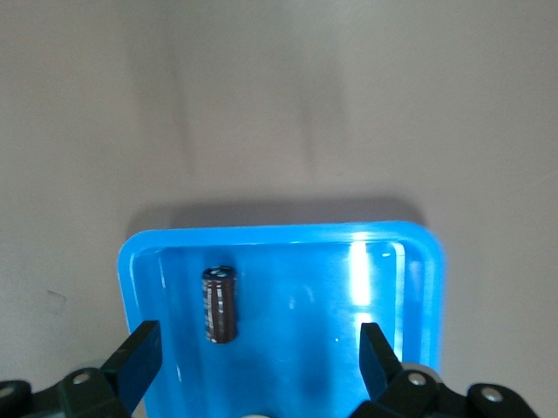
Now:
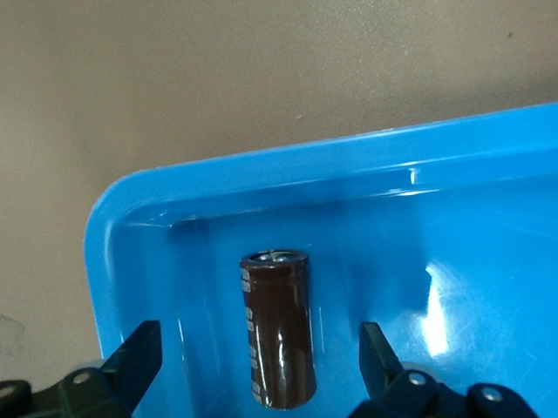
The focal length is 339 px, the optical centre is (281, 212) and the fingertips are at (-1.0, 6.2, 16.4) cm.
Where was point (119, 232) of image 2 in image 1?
[138, 259]
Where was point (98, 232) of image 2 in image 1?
[125, 258]
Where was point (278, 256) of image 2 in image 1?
[221, 273]
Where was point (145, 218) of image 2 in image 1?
[150, 250]
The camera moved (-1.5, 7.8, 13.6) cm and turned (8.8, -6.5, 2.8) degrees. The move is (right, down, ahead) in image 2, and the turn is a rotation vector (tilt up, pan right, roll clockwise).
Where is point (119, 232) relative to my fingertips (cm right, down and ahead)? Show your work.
Same point in image 1: (138, 259)
Lens distortion: small
Corrected for the turn = (138, 259) rotated by (-8.8, 6.5, -2.8) degrees = (181, 317)
Parallax in y = 317 − 232 = 85 px
Pixels from centre = 317 − 212 = 105 px
Depth = (focal length × move down − pixels from centre × move ahead) / parallax = (339 × 7.8 − 105 × 13.6) / 85 = (2644.2 − 1428) / 85 = 1216.2 / 85 = 14.3 cm
Right of the camera = (x − centre x) × depth / focal length = (119 − 281) × 14.3 / 339 = -6.8 cm
Down from the camera = (y − centre y) × depth / focal length = (232 − 212) × 14.3 / 339 = 0.8 cm
From the fingertips = (right, down, depth) − fingertips = (-6.8, 0.8, 14.3) − (-1.0, 6.2, 16.4) = (-5.8, -5.4, -2.1) cm
If I closed now, would that point be between the fingertips? no
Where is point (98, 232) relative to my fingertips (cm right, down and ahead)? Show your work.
Same point in image 1: (125, 258)
Lens distortion: small
Corrected for the turn = (125, 258) rotated by (-8.8, 6.5, -2.8) degrees = (169, 316)
Parallax in y = 316 − 232 = 84 px
Pixels from centre = 316 − 212 = 104 px
Depth = (focal length × move down − pixels from centre × move ahead) / parallax = (339 × 7.8 − 104 × 13.6) / 84 = (2644.2 − 1414.4) / 84 = 1229.8 / 84 = 14.6 cm
Right of the camera = (x − centre x) × depth / focal length = (98 − 281) × 14.6 / 339 = -7.9 cm
Down from the camera = (y − centre y) × depth / focal length = (232 − 212) × 14.6 / 339 = 0.9 cm
From the fingertips = (right, down, depth) − fingertips = (-7.9, 0.9, 14.6) − (-1.0, 6.2, 16.4) = (-6.9, -5.3, -1.8) cm
If I closed now, would that point be between the fingertips? no
